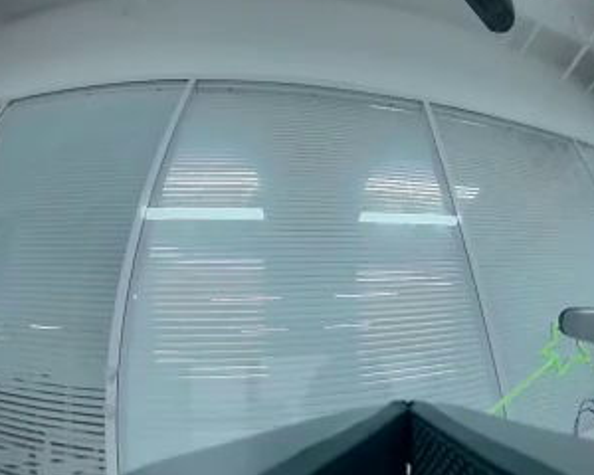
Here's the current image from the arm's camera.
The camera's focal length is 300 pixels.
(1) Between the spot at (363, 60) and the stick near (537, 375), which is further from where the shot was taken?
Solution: the spot at (363, 60)
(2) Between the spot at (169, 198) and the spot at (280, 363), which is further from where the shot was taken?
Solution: the spot at (169, 198)
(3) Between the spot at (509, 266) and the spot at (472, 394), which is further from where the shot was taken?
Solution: the spot at (509, 266)
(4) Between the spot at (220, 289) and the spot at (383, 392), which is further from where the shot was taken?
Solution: the spot at (220, 289)
